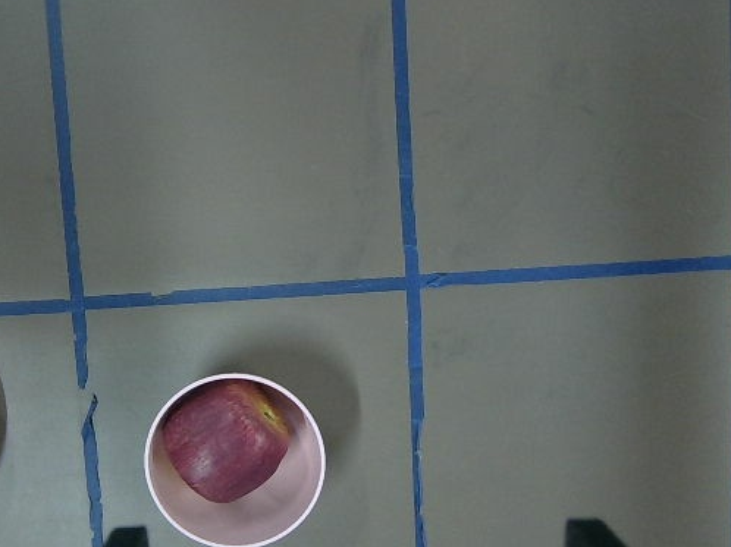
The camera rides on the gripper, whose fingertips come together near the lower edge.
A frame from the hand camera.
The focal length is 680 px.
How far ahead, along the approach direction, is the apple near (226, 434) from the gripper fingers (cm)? 29.7 centimetres.
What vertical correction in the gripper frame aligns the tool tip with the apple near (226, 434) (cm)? 6.9 centimetres down.
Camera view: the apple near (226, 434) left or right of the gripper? Left.
